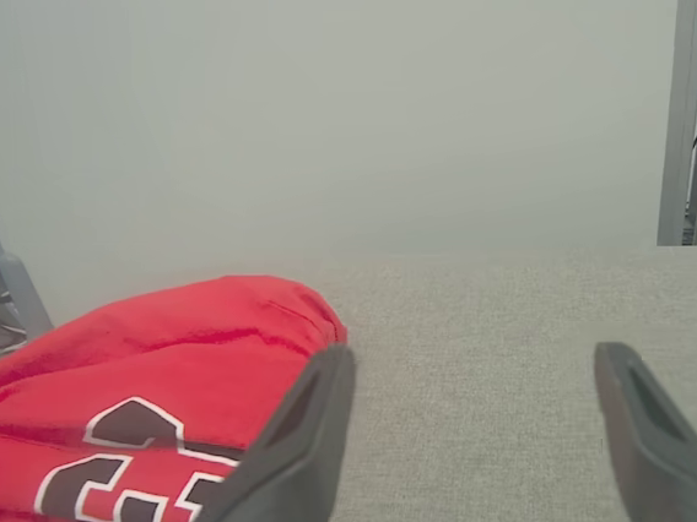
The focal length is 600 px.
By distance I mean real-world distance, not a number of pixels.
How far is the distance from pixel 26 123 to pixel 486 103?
1.873ft

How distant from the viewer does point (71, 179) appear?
869 mm

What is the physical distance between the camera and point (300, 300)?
328 millimetres

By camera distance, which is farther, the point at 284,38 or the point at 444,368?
the point at 284,38

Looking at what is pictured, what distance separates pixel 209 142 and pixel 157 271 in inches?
8.37

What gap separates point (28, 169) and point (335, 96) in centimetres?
42.7

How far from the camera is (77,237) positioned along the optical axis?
0.911 metres

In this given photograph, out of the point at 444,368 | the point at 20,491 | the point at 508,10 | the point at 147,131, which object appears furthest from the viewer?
the point at 147,131

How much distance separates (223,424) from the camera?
0.257 m

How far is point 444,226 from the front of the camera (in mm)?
750

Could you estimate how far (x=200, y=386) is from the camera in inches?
10.75

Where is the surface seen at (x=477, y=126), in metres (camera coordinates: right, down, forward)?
(0.145, -0.152, 0.685)

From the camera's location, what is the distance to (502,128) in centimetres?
67.6

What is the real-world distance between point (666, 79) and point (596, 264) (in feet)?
1.040

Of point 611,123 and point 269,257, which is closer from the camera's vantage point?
point 611,123

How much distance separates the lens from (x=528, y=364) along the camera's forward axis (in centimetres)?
30.7

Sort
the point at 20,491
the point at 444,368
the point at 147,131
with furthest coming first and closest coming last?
the point at 147,131 > the point at 444,368 > the point at 20,491

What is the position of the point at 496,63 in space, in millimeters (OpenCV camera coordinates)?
(158, -214, 648)

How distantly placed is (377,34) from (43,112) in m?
0.432

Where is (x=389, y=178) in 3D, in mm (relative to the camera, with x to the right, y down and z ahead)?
(50, -98, 744)

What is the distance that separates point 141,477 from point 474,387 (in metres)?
0.148

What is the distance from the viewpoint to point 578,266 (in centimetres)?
41.2

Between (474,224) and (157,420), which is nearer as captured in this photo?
(157,420)
